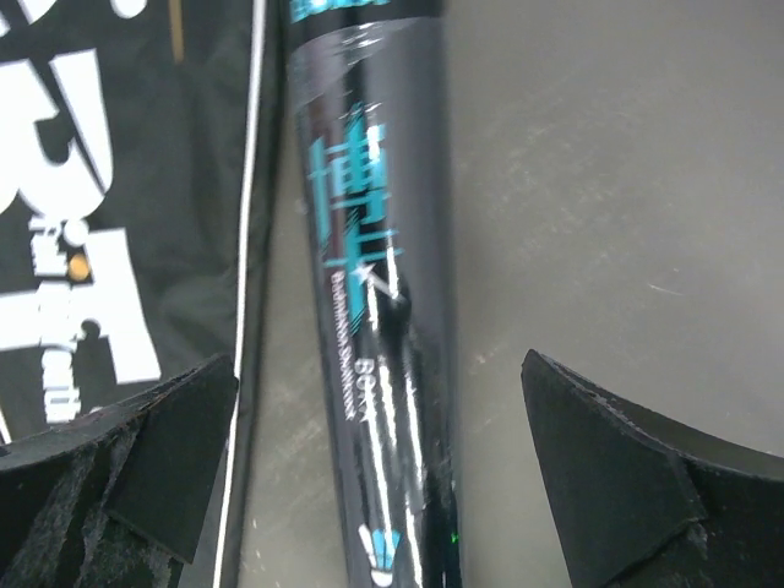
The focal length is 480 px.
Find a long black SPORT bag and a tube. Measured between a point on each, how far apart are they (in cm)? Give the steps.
Long black SPORT bag: at (140, 104), depth ≈ 23.6 cm
Tube: at (365, 66), depth ≈ 17.4 cm
Offset in the image plane ≈ 11.6 cm
Depth offset = 23.6 − 17.4 = 6.2 cm
Total distance = √(offset in the image plane² + depth offset²) = √(11.6² + 6.2²) = 13.2 cm
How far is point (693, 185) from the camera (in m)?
0.222
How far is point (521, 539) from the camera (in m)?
0.277
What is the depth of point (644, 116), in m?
0.219
